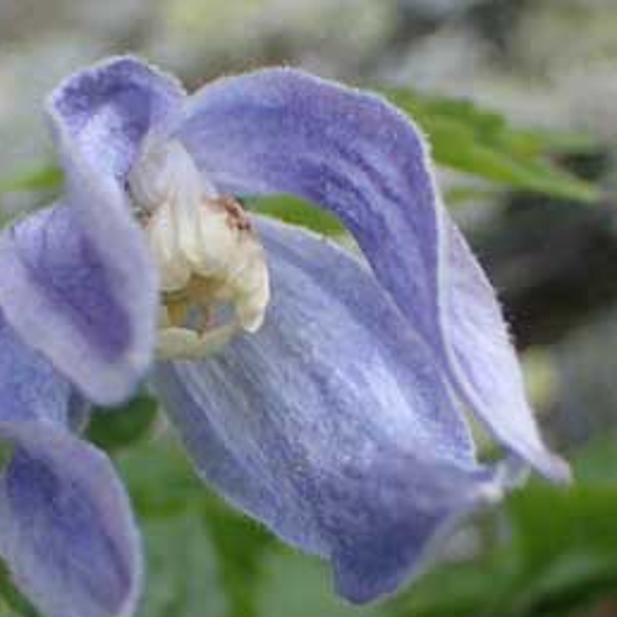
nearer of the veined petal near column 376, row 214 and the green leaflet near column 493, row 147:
The veined petal.
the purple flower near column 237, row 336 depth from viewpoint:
24.6 cm.
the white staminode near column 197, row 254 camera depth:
23.5 cm.
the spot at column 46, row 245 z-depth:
22.2 cm.
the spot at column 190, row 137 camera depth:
23.7 cm.
